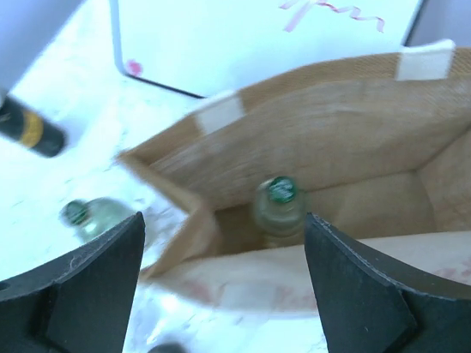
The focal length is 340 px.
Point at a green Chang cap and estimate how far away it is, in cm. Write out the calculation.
Pixel: (283, 190)
Endpoints: (268, 190), (296, 190)
Size in the image = 296 - 268 = 28 px
Real size ≈ 2.5 cm
Depth = focal length · real size / size in the image = 340 · 2.5 / 28 = 30.4 cm
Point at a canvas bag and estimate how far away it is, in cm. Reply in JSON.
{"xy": [389, 139], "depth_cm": 36.0}
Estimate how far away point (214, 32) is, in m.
0.467
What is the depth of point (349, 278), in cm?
9.5
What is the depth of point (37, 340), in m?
0.066
